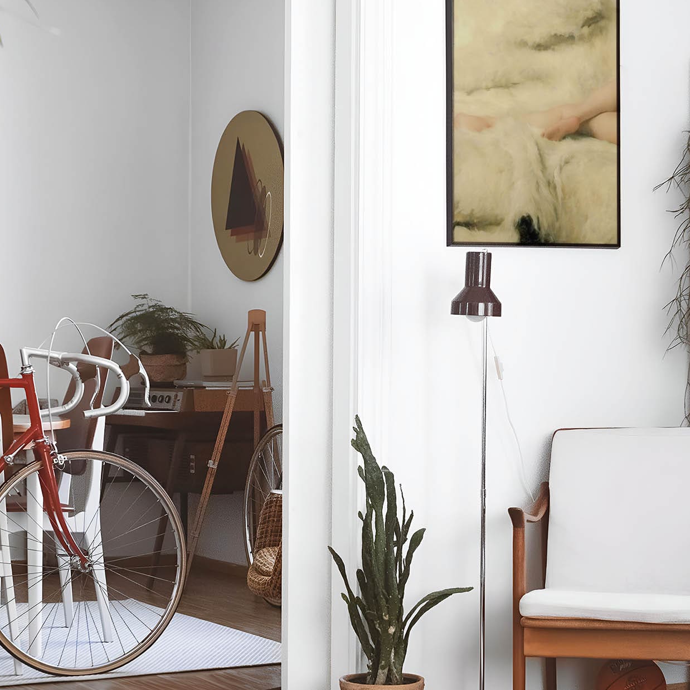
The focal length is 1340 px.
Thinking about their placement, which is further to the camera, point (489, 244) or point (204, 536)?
point (204, 536)

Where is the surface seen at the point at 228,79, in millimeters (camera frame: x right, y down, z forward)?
(-580, -1316, 6675)

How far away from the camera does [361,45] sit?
11.6ft

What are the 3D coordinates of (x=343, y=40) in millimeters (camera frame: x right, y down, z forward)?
(-4, -814, 3596)

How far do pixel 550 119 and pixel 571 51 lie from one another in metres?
0.21

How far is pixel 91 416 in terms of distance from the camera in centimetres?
420

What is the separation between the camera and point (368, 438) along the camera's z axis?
3532 mm

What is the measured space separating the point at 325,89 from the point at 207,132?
3353 millimetres

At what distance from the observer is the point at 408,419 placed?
3.60 meters

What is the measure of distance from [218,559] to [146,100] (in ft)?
7.87

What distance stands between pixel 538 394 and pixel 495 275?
365mm

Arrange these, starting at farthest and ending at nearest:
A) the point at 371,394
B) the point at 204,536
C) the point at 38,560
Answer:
the point at 204,536 → the point at 38,560 → the point at 371,394

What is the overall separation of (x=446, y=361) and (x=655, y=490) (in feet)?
2.16

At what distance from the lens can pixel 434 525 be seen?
363cm

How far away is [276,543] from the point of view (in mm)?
4108

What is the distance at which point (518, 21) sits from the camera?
147 inches

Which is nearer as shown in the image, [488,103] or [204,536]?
[488,103]

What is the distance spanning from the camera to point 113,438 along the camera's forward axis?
6.57 metres

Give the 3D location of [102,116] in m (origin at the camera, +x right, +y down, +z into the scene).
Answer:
(-1.24, -1.17, 6.90)

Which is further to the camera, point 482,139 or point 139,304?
point 139,304

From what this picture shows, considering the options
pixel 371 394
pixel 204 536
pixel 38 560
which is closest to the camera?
pixel 371 394

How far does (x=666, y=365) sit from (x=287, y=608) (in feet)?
4.44

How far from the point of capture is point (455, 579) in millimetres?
3645
